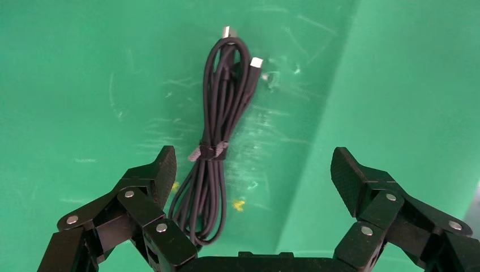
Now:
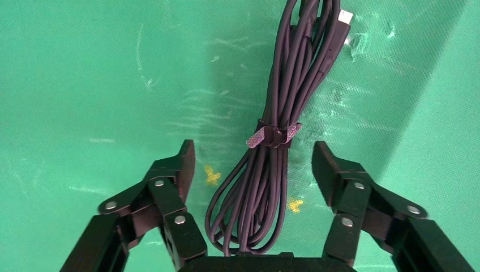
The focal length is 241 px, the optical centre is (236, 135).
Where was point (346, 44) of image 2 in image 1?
[265, 79]
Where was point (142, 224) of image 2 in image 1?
on the gripper
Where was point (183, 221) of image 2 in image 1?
on the gripper
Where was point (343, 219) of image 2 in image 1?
on the gripper
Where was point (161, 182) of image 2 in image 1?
on the gripper
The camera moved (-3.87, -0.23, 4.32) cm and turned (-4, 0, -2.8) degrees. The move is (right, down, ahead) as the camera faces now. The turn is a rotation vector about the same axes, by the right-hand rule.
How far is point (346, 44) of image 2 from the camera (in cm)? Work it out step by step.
Same point in image 1: (265, 79)
Lens distortion: small
Without the rotation = (265, 79) rotated by (4, 0, 2.8) degrees = (269, 62)
Parallax in x = 269 − 346 = -77 px
Pixels from centre = 269 − 236 = 33 px
Depth = (focal length × move right − pixels from centre × move ahead) / parallax = (241 × (-3.87) − 33 × 4.32) / (-77) = (-932.67 − 142.56) / (-77) = -1075.23 / (-77) = 14.0 cm
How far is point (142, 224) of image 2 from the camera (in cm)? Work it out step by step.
Same point in image 1: it moves with the camera, so can't triangulate
Depth ≈ 10.7 cm
